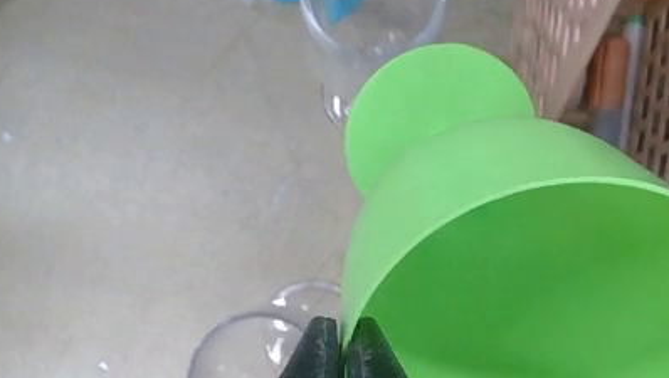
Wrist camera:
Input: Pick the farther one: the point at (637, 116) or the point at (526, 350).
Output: The point at (637, 116)
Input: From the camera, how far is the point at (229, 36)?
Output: 49.1 cm
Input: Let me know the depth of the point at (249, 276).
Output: 47.3 cm
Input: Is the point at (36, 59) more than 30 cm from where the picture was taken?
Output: Yep
